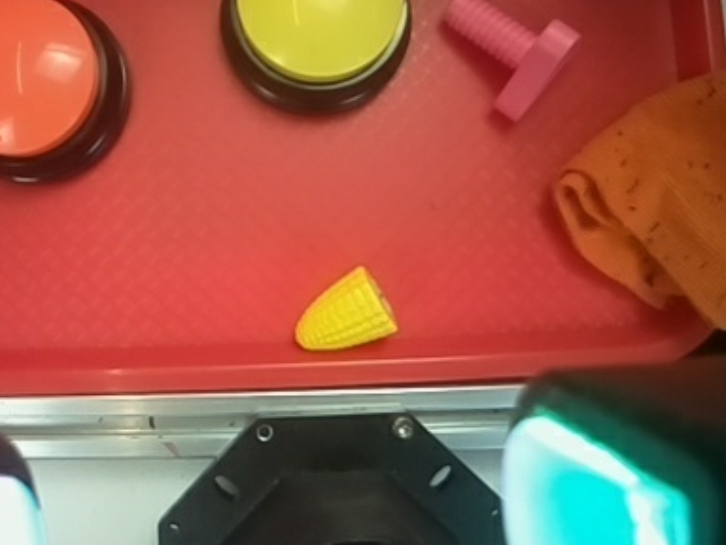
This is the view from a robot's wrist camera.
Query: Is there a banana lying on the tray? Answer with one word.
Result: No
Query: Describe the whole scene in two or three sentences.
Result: A red tray holds a toy piece of corn, a pink toy bolt, an orange cloth with dark specks, and two round push buttons, one orange-red and one yellow-green, with dark bases. Below the tray are a silvery metal strip and a black angular mount with screw holes. Dark parts with a bright, pale or teal glow show at the lower corners.
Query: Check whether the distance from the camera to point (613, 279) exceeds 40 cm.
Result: no
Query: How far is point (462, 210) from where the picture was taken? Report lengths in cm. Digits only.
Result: 29.9
